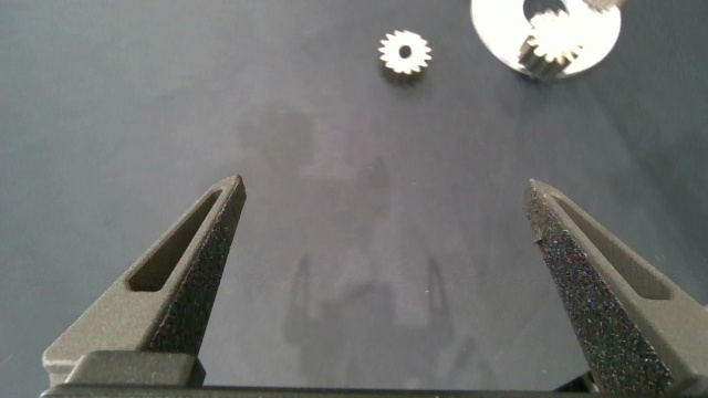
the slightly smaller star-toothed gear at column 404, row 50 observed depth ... 0.31 m.
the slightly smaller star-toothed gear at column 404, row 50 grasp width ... 0.05 m.
